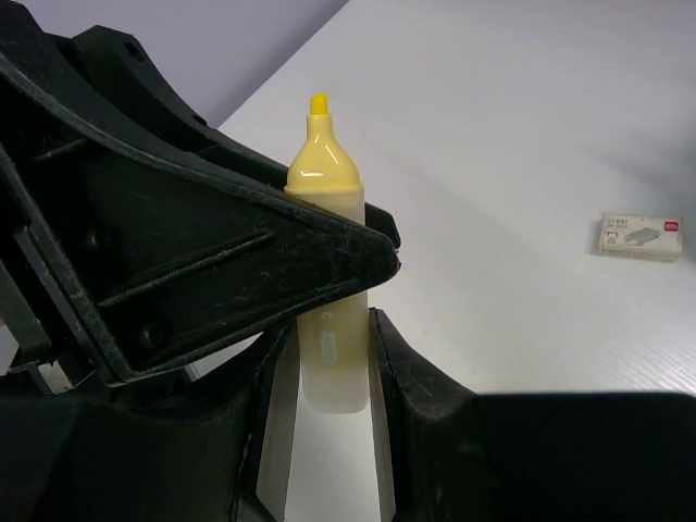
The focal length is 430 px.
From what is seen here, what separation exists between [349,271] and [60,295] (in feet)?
0.254

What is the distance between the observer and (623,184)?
0.356 metres

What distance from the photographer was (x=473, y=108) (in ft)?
1.471

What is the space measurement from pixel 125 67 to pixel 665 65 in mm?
454

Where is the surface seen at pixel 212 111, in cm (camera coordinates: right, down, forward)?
(-19.9, -22.1, 62.0)

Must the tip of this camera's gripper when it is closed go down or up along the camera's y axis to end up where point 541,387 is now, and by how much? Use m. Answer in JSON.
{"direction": "down", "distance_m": 0.072}

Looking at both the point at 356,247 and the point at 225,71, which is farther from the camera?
the point at 225,71

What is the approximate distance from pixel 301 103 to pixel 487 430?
57.6 cm

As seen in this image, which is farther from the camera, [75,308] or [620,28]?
[620,28]

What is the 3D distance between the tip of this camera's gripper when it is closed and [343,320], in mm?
16

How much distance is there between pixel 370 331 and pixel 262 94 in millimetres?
555

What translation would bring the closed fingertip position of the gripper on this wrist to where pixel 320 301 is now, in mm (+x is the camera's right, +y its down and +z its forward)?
(-4, -8, -24)

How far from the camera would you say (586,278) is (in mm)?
336

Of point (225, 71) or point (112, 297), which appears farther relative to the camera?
point (225, 71)

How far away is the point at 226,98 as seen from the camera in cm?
62.2

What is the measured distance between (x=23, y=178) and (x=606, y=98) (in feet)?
1.483

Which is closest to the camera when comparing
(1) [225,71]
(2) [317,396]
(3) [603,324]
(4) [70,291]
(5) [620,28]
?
(4) [70,291]

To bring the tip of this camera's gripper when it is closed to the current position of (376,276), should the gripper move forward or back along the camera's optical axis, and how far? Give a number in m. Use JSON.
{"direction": "back", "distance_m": 0.024}

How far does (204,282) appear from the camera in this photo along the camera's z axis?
4.83 inches

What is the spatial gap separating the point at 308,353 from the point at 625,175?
345 mm

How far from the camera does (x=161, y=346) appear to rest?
0.407 ft

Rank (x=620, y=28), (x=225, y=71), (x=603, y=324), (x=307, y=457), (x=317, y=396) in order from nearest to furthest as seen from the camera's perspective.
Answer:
1. (x=317, y=396)
2. (x=603, y=324)
3. (x=307, y=457)
4. (x=620, y=28)
5. (x=225, y=71)

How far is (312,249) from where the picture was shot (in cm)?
12.2

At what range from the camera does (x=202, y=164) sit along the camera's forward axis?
114 millimetres

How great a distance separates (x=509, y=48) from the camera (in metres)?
0.465

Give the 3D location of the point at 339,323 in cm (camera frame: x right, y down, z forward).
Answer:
(-0.3, 1.8, 13.4)

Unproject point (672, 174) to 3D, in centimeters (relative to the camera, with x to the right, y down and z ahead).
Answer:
(26.1, -7.2, 34.4)
